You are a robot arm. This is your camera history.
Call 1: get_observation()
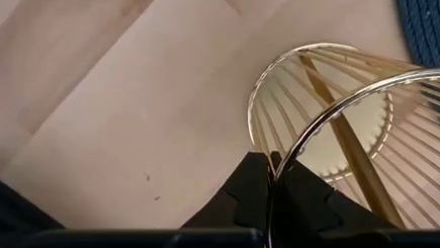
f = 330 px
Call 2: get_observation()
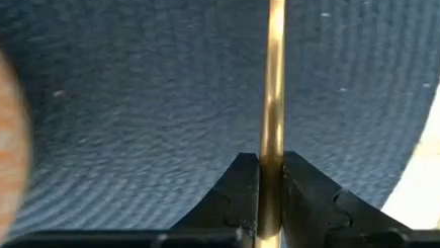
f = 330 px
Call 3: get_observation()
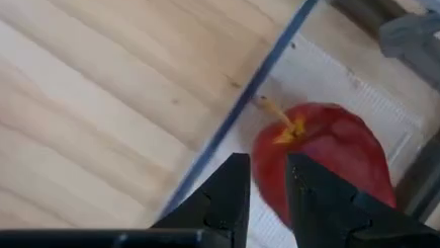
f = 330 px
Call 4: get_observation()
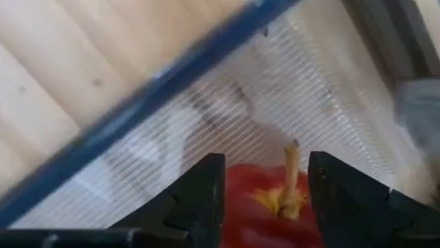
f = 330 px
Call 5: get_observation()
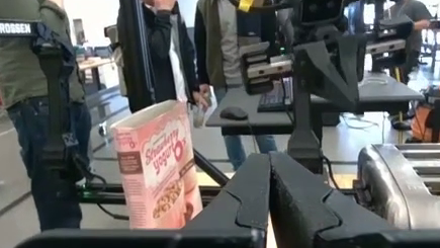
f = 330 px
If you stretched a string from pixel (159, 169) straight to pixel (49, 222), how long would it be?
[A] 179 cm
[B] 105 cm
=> [B] 105 cm
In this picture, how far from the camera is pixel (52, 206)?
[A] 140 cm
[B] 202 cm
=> [A] 140 cm
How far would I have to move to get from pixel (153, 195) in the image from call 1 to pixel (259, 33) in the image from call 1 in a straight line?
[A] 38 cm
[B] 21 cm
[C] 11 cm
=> [C] 11 cm
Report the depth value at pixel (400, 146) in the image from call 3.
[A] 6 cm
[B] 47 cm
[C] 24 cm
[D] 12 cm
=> [C] 24 cm
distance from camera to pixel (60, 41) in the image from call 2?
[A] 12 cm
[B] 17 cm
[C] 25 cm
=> [A] 12 cm
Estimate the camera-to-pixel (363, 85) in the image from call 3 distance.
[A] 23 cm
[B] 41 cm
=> [A] 23 cm
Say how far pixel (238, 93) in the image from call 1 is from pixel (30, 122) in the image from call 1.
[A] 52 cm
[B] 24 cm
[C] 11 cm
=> [C] 11 cm
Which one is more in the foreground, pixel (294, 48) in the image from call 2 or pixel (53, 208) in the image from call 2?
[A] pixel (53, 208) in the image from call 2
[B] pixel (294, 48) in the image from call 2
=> [B] pixel (294, 48) in the image from call 2
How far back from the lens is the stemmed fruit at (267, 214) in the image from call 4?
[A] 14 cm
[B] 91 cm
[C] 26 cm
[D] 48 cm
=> [A] 14 cm
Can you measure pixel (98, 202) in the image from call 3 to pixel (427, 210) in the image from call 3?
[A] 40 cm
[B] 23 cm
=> [B] 23 cm
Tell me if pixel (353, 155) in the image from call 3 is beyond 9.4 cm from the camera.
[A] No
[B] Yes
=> [B] Yes
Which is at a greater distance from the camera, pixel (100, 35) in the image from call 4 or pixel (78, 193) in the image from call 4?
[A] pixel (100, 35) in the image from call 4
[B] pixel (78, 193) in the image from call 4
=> [B] pixel (78, 193) in the image from call 4
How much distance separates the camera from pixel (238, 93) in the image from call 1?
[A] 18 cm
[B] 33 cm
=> [A] 18 cm
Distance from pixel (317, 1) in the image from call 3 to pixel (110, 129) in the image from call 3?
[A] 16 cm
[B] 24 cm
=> [A] 16 cm
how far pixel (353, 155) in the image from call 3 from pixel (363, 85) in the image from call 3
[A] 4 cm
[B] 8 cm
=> [B] 8 cm
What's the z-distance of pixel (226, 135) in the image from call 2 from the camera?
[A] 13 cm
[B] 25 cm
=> [A] 13 cm
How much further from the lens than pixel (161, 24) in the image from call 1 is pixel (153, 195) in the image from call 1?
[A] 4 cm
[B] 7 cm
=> [A] 4 cm
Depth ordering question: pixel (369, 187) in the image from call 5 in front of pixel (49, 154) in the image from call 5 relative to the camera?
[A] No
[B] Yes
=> [B] Yes
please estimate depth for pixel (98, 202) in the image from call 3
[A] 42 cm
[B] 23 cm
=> [B] 23 cm
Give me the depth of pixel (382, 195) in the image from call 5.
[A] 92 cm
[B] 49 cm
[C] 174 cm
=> [B] 49 cm
